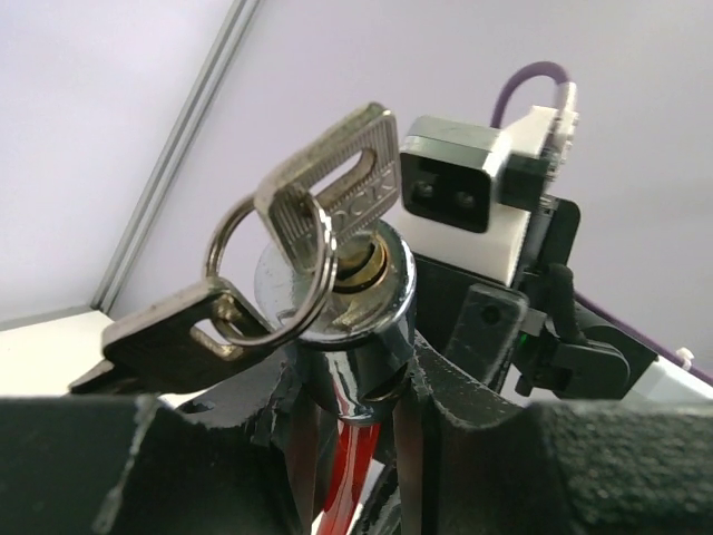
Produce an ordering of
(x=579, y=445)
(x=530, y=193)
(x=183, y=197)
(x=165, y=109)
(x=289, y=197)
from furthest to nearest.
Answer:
(x=183, y=197) > (x=165, y=109) > (x=530, y=193) > (x=289, y=197) > (x=579, y=445)

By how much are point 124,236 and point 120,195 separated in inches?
3.61

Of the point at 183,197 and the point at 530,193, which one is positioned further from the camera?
the point at 183,197

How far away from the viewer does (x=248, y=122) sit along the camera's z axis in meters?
0.74

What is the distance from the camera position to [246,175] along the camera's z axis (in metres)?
0.75

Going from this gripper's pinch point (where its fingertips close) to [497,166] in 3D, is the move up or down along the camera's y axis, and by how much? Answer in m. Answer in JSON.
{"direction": "up", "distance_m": 0.057}

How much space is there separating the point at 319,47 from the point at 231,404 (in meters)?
0.73

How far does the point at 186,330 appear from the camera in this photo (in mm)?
89

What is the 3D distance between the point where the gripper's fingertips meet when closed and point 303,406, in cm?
6.1

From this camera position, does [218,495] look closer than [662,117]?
Yes

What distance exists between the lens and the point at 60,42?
0.50m

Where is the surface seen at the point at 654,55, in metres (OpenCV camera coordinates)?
(0.405, -0.295, 0.588)

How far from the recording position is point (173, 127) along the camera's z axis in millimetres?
742

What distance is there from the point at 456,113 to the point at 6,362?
2.352ft

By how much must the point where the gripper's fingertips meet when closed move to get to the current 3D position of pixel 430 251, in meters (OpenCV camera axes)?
(0.033, -0.027, 0.049)

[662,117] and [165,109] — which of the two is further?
[165,109]

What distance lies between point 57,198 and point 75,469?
723 mm

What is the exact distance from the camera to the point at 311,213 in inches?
3.06

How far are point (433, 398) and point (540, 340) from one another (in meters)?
0.20

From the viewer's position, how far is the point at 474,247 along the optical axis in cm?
19.0

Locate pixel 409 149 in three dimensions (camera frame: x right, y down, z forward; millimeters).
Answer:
(20, -48, 170)

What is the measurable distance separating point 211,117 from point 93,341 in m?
0.42

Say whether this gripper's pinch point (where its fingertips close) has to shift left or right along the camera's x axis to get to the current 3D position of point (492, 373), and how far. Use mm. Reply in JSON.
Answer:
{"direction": "right", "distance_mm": 54}

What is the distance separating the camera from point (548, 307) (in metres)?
0.25

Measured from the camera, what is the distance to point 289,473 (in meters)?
0.07

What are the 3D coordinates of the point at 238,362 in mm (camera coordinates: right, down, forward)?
(-26, 20, 96)

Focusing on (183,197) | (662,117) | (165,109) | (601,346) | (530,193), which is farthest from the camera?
(183,197)
